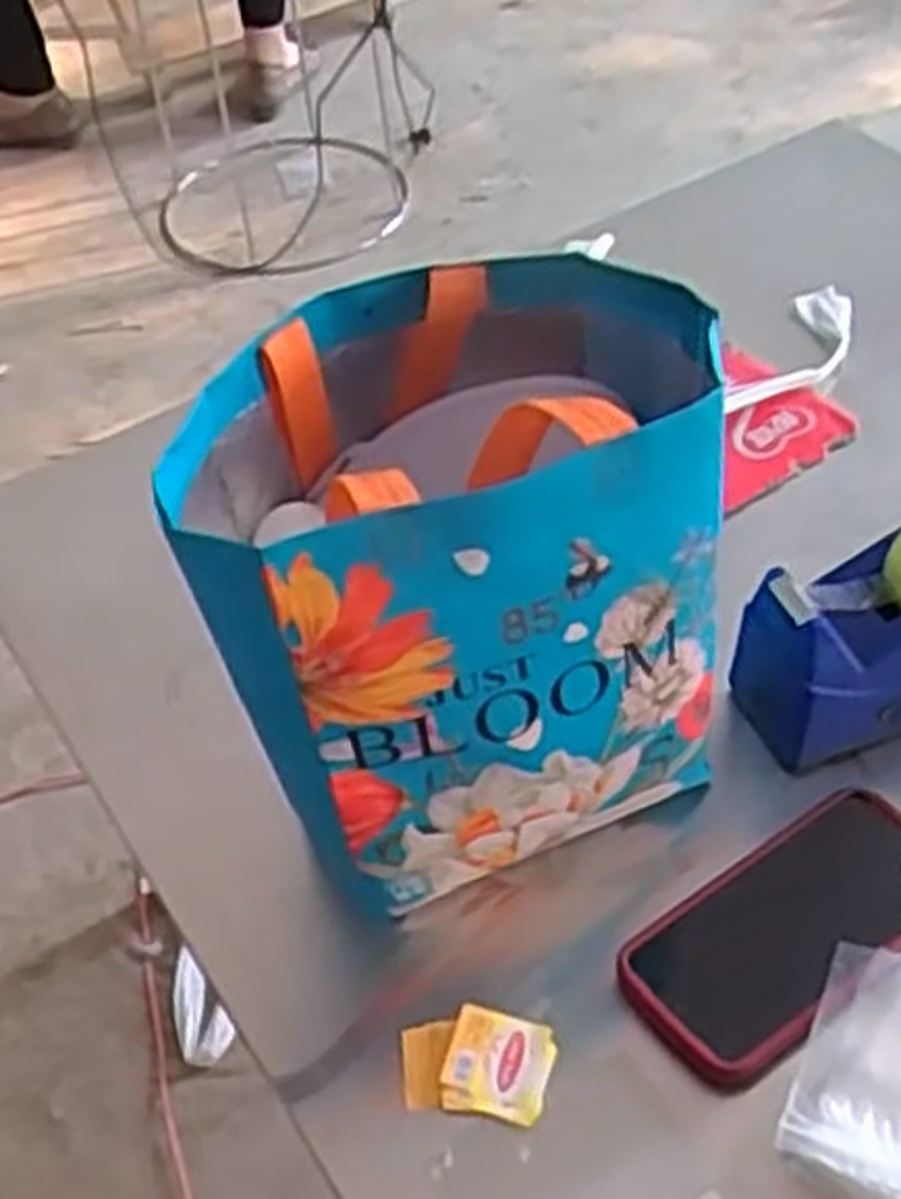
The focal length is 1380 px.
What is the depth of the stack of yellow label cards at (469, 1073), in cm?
64.0
